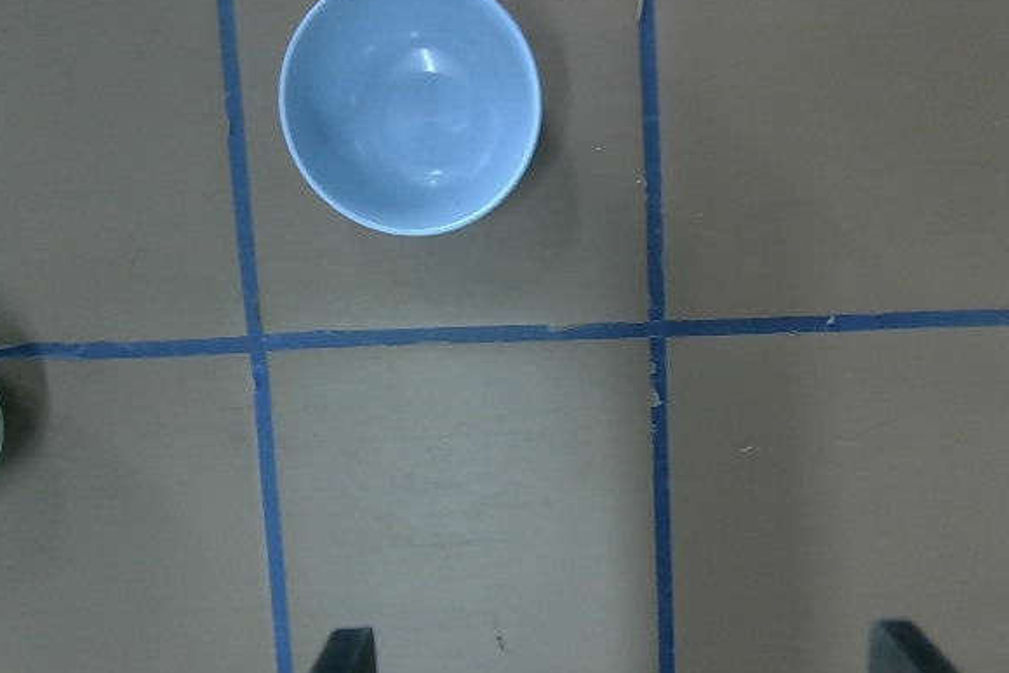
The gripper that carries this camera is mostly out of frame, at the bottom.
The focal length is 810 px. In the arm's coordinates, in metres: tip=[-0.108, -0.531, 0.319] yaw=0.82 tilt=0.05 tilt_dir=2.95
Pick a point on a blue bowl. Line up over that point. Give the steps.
Blue bowl: pixel (407, 80)
Going straight down, the gripper lands at: (593, 408)
Error right in the image ≈ -0.101 m
Error up in the image ≈ 0.190 m
Image right, in the arm's axes = (cos(yaw), sin(yaw)) = (cos(0.82), sin(0.82)) = (0.682, 0.731)
Image up, in the arm's axes = (-sin(yaw), cos(yaw)) = (-0.731, 0.682)
Move = error right · image right + error up · image up = -0.101 · (0.682, 0.731) + 0.190 · (-0.731, 0.682) = (-0.208, 0.056) m
Target = tip + move = (-0.108, -0.531) + (-0.208, 0.056) = (-0.316, -0.475) m
Length of the move = √((-0.208)² + 0.056²) = 0.215 m
Lined up to begin with (within 0.02 m)? 0.215 ≥ 0.02, so no
